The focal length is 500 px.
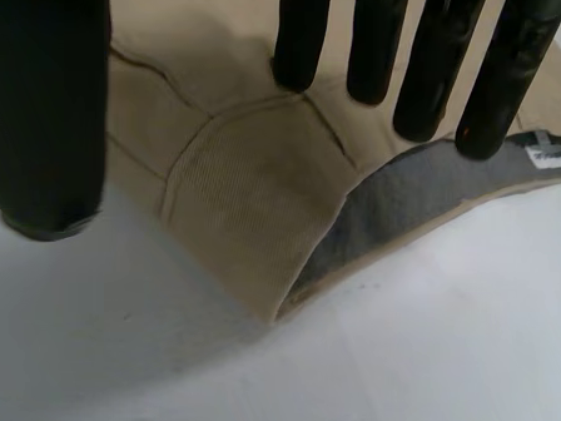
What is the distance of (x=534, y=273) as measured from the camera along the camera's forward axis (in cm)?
24.4

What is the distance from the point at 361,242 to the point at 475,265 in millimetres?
71

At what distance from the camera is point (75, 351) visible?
0.379 feet

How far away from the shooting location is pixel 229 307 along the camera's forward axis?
5.58 inches

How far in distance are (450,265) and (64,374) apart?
6.10 inches

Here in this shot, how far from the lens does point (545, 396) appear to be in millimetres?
201

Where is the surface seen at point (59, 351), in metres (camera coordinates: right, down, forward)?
(-0.050, 0.032, 0.114)

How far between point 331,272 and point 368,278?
2.0cm

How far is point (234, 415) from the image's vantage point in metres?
0.128

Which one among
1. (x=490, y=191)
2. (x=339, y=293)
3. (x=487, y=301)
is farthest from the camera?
(x=490, y=191)

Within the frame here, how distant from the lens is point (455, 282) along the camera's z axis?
0.671ft

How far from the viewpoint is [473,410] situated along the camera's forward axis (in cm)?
17.5

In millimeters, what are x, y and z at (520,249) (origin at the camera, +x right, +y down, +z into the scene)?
(123, 20, 247)

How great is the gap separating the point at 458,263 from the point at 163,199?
135 millimetres

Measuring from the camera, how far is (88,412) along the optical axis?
11.1cm

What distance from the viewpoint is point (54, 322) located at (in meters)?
0.116

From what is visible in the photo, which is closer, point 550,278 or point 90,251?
point 90,251

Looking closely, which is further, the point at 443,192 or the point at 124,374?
the point at 443,192

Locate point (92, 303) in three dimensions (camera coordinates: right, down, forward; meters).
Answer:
(-0.046, 0.023, 0.122)

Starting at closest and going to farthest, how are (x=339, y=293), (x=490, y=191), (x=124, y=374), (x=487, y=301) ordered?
(x=124, y=374) → (x=339, y=293) → (x=487, y=301) → (x=490, y=191)

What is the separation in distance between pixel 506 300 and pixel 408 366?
0.079 m

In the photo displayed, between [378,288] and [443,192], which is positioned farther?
[443,192]

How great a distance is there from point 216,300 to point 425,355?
82 millimetres
